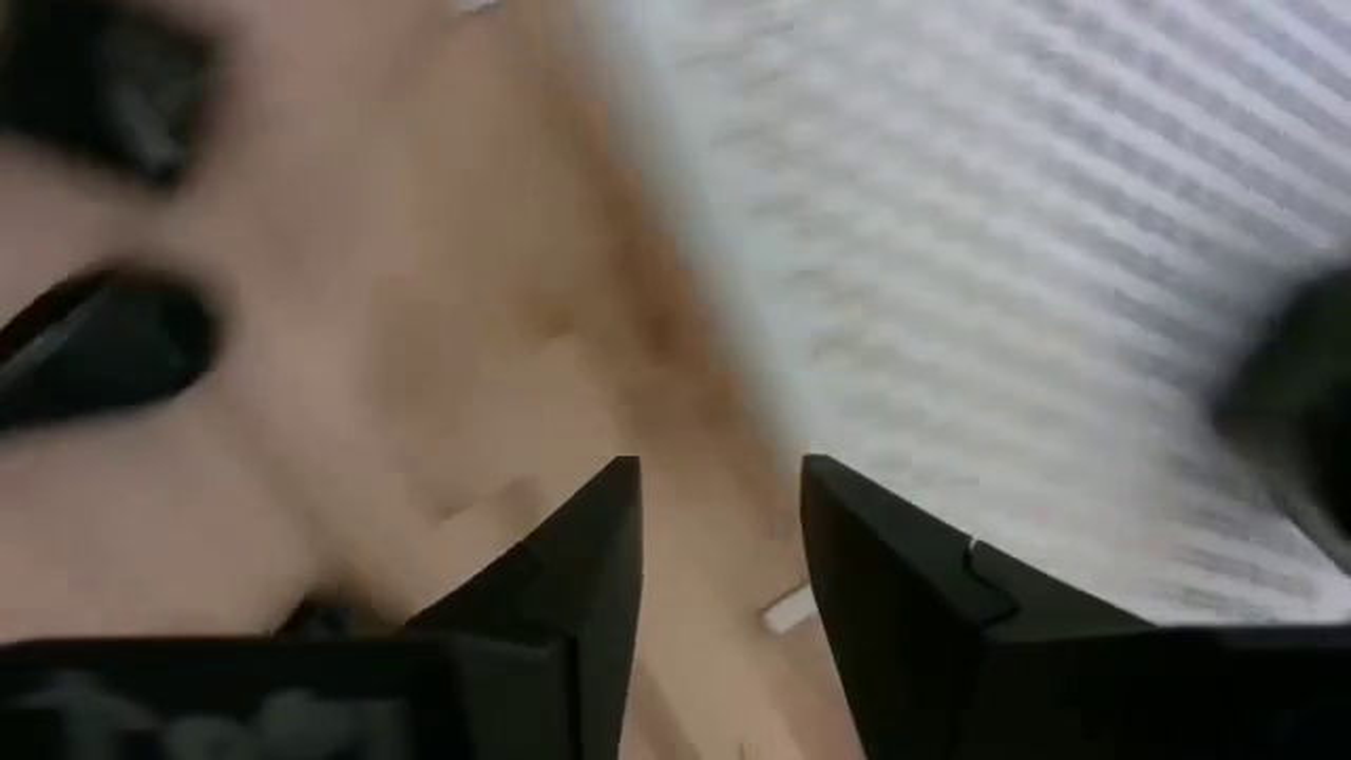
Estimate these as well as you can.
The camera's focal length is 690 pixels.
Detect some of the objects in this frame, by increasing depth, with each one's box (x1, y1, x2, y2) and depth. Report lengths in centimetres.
black plastic object: [0, 0, 215, 186]; 22.8 cm
black plastic object: [0, 268, 220, 431]; 22.9 cm
small white object: [760, 585, 817, 635]; 33.5 cm
white ribbed mat: [587, 0, 1351, 621]; 34.5 cm

